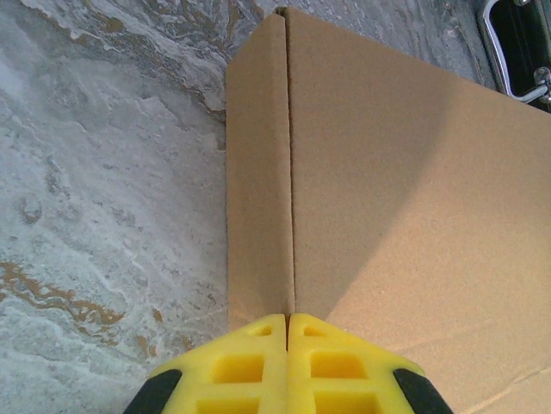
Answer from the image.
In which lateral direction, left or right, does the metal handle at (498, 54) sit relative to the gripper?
right
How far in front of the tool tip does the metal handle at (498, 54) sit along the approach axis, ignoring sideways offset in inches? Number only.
10.4
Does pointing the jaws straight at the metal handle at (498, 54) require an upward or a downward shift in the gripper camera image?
up
